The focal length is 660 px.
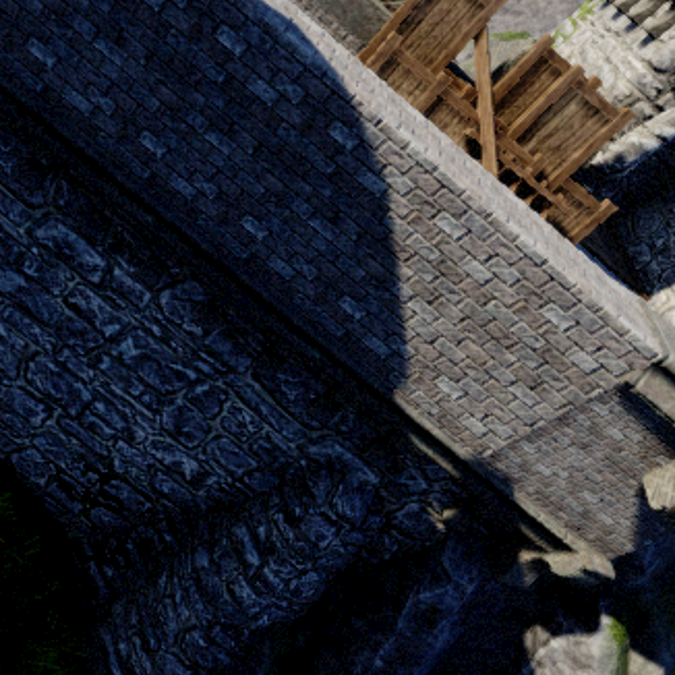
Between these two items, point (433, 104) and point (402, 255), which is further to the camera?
point (433, 104)

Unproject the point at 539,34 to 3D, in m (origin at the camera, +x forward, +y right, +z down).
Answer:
(63.37, 18.81, -28.97)

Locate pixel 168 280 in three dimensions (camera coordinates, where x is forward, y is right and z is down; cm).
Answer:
(863, -227, -77)

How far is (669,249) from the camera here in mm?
14224

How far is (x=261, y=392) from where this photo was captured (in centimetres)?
959

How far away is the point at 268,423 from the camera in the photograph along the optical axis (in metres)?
9.92

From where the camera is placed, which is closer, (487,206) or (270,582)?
(487,206)

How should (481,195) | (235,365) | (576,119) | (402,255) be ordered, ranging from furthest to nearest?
1. (576,119)
2. (235,365)
3. (402,255)
4. (481,195)

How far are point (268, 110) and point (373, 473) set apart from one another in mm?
5647

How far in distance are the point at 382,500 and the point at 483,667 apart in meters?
3.54

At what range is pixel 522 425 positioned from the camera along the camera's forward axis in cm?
859

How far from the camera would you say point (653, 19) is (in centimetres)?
1051

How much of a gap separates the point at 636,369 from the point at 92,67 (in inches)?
261

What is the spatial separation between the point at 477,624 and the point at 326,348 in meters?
5.67

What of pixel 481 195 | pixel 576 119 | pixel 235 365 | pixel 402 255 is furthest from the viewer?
pixel 576 119

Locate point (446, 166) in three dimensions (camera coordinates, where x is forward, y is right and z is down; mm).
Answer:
(6772, 1054, -1748)

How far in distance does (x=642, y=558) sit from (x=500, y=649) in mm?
2600

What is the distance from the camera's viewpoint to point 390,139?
6.62m

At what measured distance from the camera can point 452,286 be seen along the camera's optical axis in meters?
7.57

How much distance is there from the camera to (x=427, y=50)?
9.62m

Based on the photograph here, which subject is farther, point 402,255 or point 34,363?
point 34,363

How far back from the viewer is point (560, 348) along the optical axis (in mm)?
7870

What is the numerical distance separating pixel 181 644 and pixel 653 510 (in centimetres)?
707
